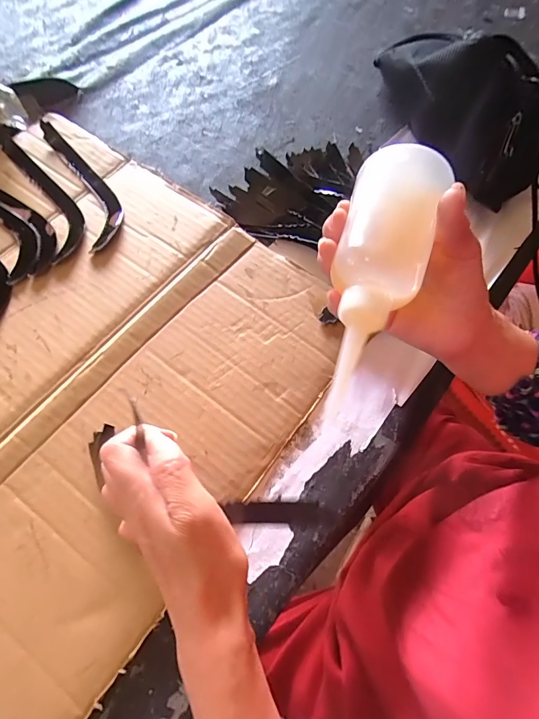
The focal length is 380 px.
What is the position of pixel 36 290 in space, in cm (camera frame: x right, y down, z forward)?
(-23.1, -6.8, 37.7)

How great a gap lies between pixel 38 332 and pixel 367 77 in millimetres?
579

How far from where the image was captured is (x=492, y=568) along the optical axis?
10.98 inches

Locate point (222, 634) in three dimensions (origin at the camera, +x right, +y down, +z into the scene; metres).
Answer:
(-0.024, 0.139, 0.193)

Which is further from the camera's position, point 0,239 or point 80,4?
point 80,4

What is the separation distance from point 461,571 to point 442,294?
0.229 metres

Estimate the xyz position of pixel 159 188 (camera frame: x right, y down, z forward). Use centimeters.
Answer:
(-12.8, -20.0, 44.5)

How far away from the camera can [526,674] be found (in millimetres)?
200

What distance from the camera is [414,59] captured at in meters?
0.475

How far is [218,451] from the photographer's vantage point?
32.3 centimetres

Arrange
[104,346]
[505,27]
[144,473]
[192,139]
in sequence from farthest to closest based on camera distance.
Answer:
[505,27]
[192,139]
[104,346]
[144,473]

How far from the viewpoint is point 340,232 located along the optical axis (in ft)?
0.796

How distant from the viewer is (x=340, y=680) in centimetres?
36.5

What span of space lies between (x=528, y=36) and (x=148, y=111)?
2.045 feet

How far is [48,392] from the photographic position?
33.3 cm

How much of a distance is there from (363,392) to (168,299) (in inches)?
8.27

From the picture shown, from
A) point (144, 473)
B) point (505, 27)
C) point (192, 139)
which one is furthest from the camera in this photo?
point (505, 27)

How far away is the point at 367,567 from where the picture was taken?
16.05 inches

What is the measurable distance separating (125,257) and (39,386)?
15.4cm

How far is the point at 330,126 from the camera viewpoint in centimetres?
52.4

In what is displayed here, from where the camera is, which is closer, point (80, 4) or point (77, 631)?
point (77, 631)

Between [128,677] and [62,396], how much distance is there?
0.216 m
